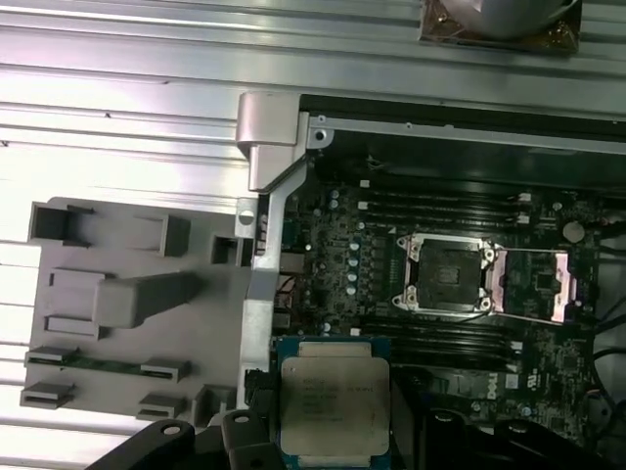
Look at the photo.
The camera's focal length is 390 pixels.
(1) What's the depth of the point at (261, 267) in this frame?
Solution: 0.234 m
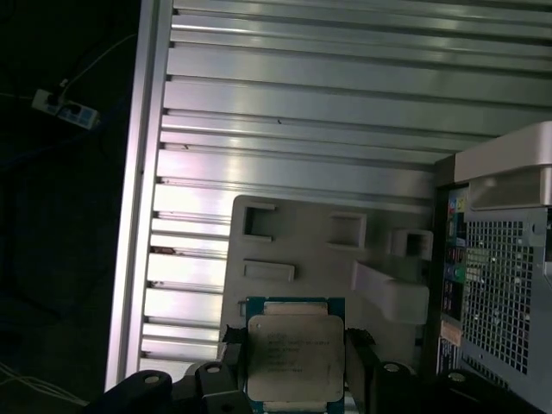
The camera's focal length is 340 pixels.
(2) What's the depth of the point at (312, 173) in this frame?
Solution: 0.390 m
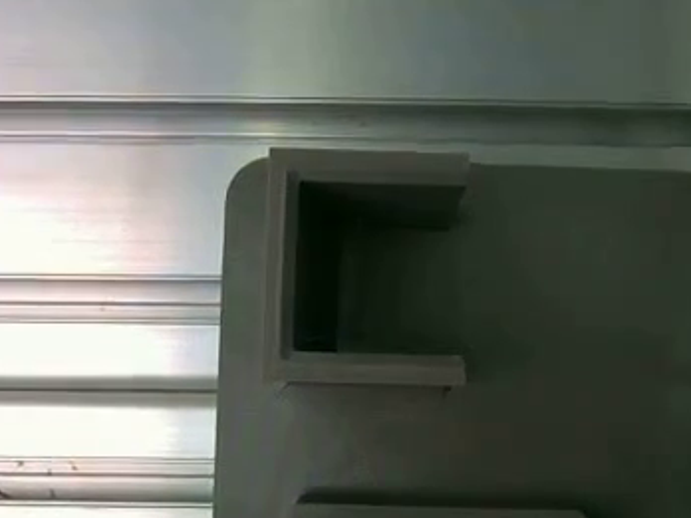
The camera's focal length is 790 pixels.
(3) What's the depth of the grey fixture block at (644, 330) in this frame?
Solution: 0.163 m
